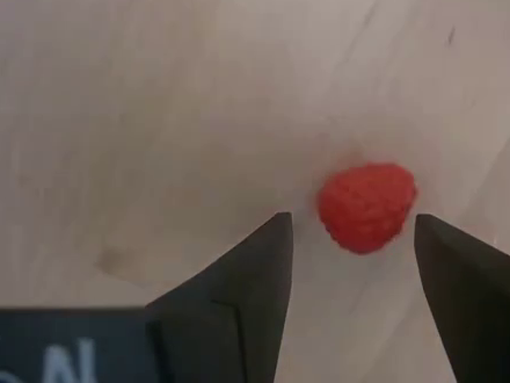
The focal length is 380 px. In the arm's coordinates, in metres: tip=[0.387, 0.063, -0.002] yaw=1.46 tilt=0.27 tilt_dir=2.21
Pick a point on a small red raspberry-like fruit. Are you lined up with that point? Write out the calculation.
Small red raspberry-like fruit: at (369, 208)
Spot straight below the gripper: (348, 236)
Offset right in the image ≈ 0.004 m
Offset up in the image ≈ 0.010 m
Image right, in the arm's axes = (cos(yaw), sin(yaw)) = (cos(1.46), sin(1.46)) = (0.111, 0.994)
Image up, in the arm's axes = (-sin(yaw), cos(yaw)) = (-0.994, 0.111)
Move = offset right × image right + offset up × image up = 0.004 × (0.111, 0.994) + 0.010 × (-0.994, 0.111) = (-0.009, 0.005) m
New position = tip + move = (0.387, 0.063) + (-0.009, 0.005) = (0.378, 0.068) m
Length of the move = √((-0.009)² + 0.005²) = 0.010 m
Lined up (within 0.02 m)? 0.010 < 0.02, so yes
